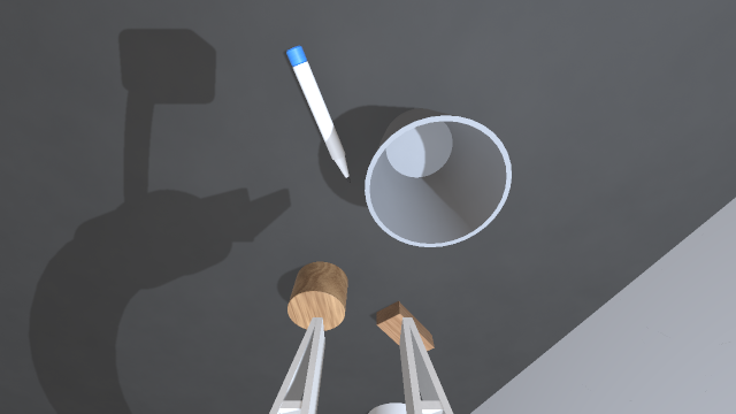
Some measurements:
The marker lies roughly 7 in from the fingertips.
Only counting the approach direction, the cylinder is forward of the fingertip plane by 5 in.
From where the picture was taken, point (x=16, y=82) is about 9 in away.
